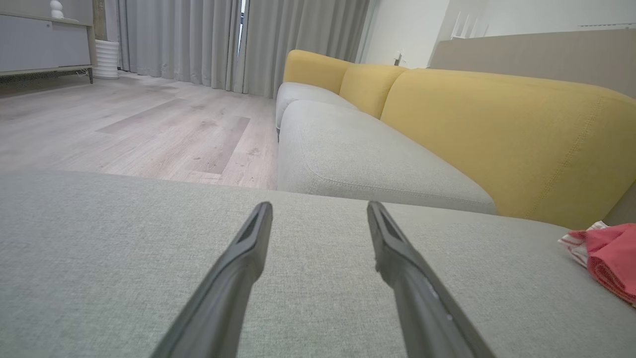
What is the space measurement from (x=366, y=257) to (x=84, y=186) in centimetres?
33.3

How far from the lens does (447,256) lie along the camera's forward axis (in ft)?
0.902

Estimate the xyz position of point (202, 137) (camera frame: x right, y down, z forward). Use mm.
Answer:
(-721, -328, 1520)

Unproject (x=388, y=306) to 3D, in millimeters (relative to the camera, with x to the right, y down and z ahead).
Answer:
(58, 95, 195)

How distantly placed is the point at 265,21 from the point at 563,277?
3.660 metres

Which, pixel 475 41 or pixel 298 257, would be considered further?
pixel 475 41

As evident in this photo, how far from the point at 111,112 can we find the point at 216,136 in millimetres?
742

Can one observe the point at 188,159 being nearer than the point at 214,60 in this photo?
Yes

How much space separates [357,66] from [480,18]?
101.8cm

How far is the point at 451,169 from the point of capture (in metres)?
0.755

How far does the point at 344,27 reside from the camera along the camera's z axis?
317.2 cm

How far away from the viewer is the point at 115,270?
0.576ft

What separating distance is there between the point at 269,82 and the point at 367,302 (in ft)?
11.801

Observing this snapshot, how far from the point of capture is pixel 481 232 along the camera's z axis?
14.13 inches

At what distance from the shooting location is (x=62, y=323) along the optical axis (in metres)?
0.135

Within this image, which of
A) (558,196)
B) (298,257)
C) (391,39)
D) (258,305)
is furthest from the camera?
(391,39)

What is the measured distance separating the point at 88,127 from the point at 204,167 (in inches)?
30.17

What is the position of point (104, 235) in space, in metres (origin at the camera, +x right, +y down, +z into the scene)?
(-0.185, 0.040, 0.204)

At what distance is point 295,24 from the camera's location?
3074 millimetres

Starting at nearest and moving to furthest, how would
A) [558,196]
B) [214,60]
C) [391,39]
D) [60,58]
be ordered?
[558,196]
[60,58]
[391,39]
[214,60]

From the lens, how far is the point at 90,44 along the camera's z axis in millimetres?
2016

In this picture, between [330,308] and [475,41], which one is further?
[475,41]

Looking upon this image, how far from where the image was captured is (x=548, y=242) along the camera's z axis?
0.386m
